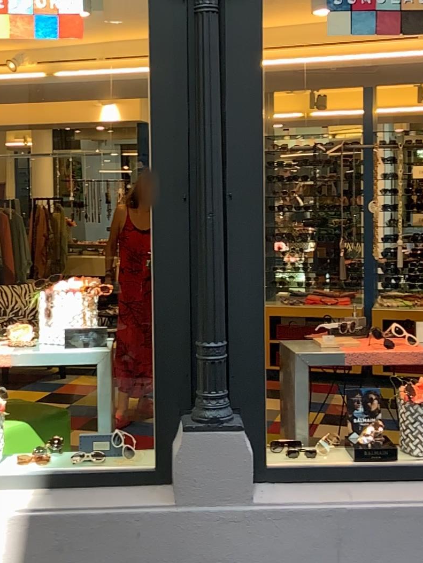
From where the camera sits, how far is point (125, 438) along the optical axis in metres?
3.74

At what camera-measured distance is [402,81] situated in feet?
16.3

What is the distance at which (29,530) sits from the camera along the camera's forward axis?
3.35 metres

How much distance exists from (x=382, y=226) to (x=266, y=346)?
0.82 metres

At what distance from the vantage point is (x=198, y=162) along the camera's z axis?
3.34 metres

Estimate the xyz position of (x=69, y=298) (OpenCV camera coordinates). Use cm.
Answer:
(-66, 8, 400)

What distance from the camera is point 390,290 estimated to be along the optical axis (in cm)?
423

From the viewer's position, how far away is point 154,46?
3.34 m

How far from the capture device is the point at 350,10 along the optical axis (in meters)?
3.35

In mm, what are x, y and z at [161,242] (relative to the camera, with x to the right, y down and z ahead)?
(-197, -156, 3394)

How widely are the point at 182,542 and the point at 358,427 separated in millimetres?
929

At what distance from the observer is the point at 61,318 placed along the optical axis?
398 centimetres

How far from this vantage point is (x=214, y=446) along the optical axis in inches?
133

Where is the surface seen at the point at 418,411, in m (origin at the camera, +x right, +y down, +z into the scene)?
(0.88, 0.55, 3.72)

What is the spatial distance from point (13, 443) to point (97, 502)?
1.63ft
